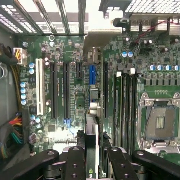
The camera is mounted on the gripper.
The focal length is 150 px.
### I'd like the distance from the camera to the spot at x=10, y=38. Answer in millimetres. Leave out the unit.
213

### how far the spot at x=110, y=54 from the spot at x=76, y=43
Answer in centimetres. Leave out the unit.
5.7

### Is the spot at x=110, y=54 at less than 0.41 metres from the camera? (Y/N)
Y

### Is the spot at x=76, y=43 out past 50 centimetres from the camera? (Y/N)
N

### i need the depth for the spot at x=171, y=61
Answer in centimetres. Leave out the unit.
24.5

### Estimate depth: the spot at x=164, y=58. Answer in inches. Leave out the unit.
9.6

